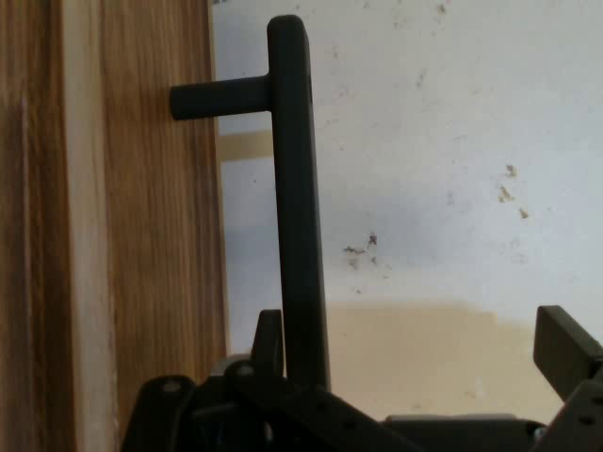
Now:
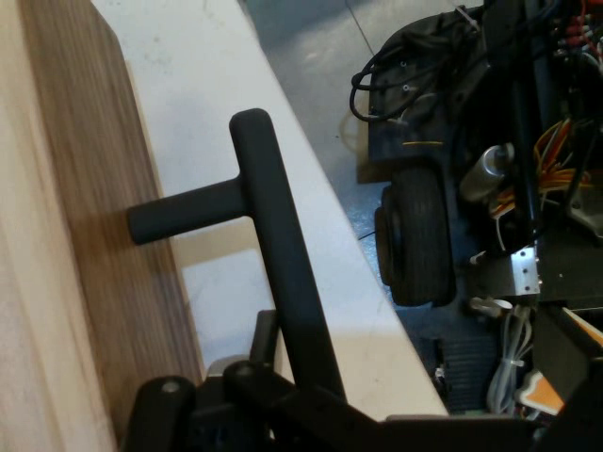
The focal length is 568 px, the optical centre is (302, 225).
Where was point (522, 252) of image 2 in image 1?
out of view
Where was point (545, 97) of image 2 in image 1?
out of view
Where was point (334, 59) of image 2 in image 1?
out of view
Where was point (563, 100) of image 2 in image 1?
out of view
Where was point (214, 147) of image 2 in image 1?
out of view
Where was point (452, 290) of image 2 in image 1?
out of view
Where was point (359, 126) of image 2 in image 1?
out of view
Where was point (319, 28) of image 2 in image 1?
out of view
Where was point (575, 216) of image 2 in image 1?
out of view
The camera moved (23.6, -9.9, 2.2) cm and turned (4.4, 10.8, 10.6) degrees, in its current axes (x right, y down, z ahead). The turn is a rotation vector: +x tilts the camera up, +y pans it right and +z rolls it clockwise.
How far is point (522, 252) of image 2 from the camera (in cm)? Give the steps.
Match in image 1: out of view, so can't triangulate
Estimated depth ≈ 52.5 cm
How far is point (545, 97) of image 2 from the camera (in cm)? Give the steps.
Match in image 1: out of view, so can't triangulate
Estimated depth ≈ 52.8 cm
